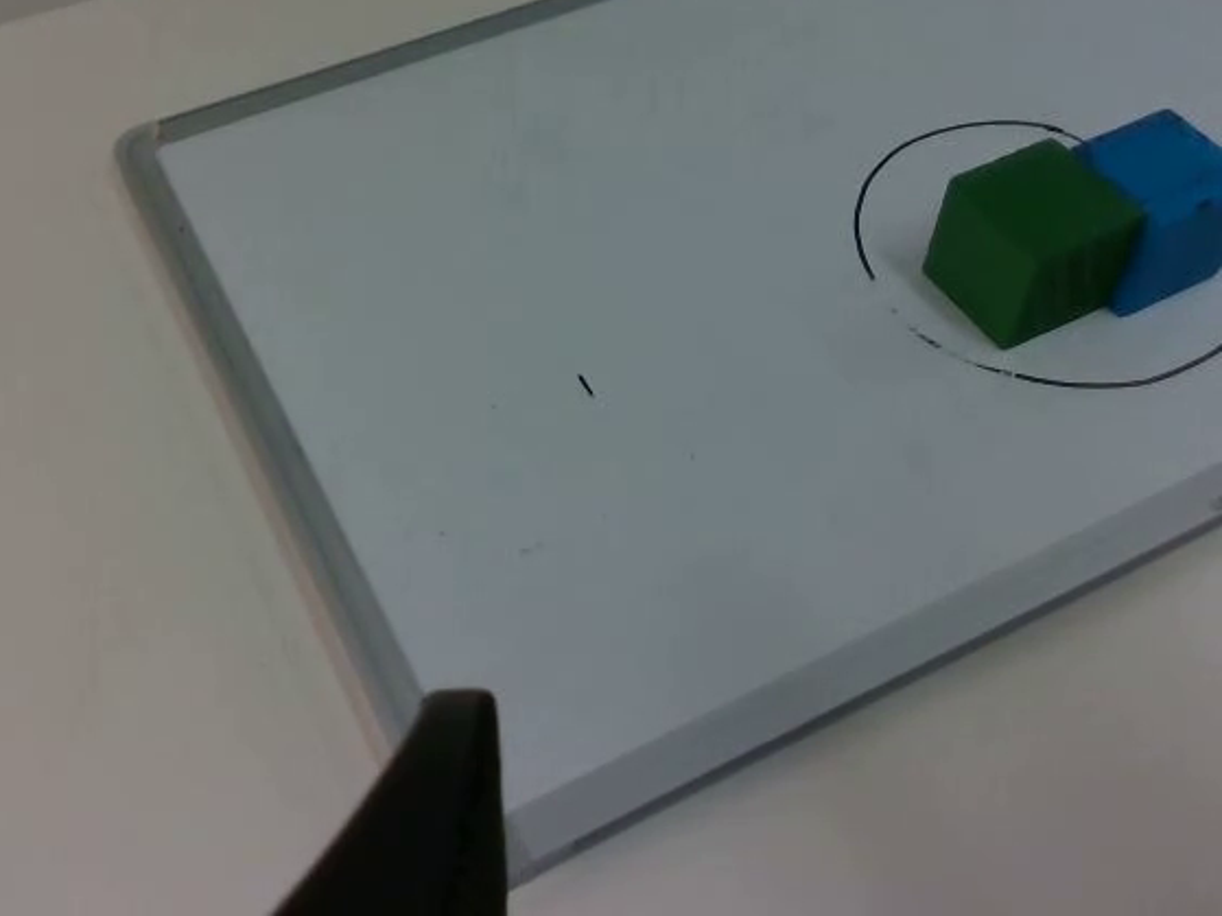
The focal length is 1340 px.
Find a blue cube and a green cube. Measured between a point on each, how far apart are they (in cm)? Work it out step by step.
Blue cube: pixel (1157, 160), depth ~ 49.9 cm
Green cube: pixel (1035, 232), depth ~ 48.0 cm
Gap across the image ~ 6.0 cm
Depth gap = 49.9 - 48.0 = 1.9 cm
Total distance = sqrt(gap across the image**2 + depth gap**2) = sqrt(6.0**2 + 1.9**2) = 6.3 cm
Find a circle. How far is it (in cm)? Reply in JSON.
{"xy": [1083, 346], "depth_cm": 51.0}
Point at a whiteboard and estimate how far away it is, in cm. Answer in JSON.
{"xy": [637, 468], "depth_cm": 48.2}
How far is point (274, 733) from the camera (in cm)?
42.2
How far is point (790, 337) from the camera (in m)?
0.520
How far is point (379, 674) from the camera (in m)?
0.433
